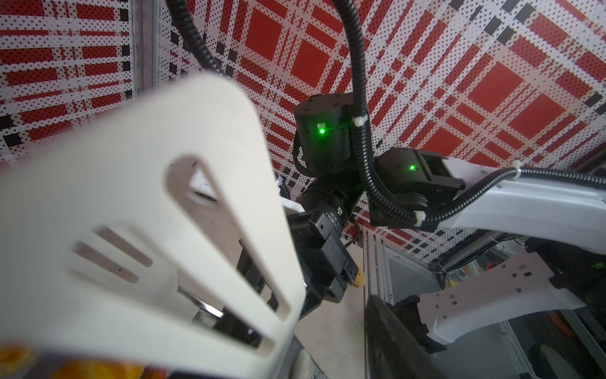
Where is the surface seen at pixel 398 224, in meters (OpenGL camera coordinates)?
(0.084, -0.033, -0.198)

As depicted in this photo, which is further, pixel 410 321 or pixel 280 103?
pixel 280 103

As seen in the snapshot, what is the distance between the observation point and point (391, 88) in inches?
18.47

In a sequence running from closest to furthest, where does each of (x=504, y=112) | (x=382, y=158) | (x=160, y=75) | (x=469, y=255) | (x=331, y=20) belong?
(x=382, y=158) → (x=331, y=20) → (x=504, y=112) → (x=160, y=75) → (x=469, y=255)

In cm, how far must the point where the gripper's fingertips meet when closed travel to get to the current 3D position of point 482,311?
36.6

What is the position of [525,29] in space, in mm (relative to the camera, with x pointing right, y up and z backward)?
(388, 263, -378)

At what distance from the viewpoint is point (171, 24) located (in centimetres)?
48.5

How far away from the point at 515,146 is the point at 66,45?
3.050 ft

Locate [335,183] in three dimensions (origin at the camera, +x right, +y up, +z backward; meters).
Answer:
(0.028, 0.003, -0.215)

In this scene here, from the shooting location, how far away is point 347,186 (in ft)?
0.712

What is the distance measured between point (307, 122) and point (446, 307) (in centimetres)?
37.7

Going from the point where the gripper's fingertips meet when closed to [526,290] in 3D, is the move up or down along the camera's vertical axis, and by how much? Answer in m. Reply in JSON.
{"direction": "down", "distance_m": 0.077}

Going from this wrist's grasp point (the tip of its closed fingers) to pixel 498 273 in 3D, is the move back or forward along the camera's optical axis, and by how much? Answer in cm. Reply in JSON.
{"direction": "forward", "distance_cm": 22.3}

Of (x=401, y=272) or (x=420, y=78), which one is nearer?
(x=420, y=78)

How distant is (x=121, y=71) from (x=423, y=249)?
3.126ft

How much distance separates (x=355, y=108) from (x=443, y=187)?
0.106m

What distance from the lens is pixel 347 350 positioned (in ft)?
1.419

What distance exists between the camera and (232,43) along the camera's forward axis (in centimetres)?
48.1

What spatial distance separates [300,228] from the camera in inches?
6.04

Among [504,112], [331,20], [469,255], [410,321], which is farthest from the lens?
[469,255]

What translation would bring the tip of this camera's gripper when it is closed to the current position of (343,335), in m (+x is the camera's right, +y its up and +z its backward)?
(0.076, -0.241, -0.354)

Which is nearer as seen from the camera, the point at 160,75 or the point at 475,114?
the point at 475,114

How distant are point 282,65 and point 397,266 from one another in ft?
2.052

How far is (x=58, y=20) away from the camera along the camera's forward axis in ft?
1.175

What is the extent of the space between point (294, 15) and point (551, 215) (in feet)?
1.614

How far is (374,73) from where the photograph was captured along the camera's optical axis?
18.08 inches

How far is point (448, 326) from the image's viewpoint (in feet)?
1.143
